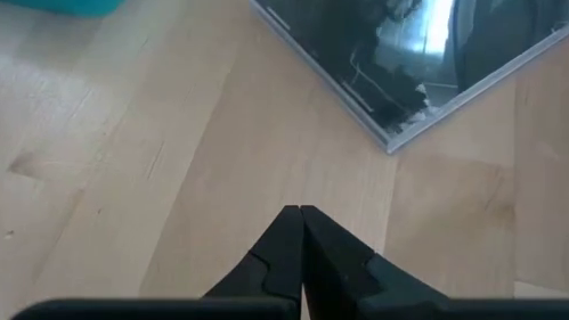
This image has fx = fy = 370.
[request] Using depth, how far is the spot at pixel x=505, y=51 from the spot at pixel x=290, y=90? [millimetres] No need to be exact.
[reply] 107
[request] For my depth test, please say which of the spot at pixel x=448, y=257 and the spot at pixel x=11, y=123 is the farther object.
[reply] spot at pixel x=11, y=123
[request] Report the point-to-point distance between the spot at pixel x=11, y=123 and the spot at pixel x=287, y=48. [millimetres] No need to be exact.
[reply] 153
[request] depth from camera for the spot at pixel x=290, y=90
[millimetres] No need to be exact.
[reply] 186
